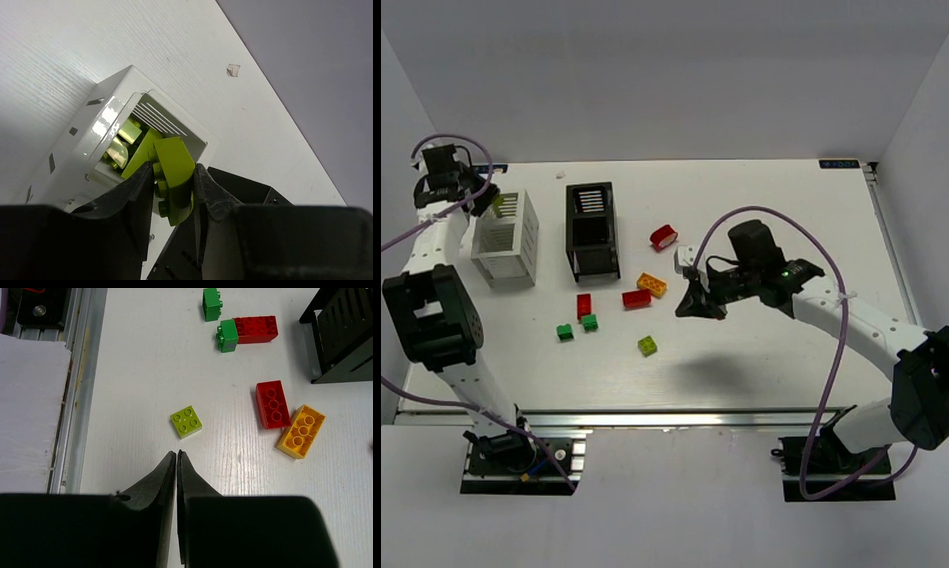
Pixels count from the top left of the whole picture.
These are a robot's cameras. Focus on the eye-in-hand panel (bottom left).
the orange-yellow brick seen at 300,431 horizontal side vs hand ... right
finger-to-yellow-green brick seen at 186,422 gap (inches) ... 6
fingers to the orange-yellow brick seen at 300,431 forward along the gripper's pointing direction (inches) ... 4
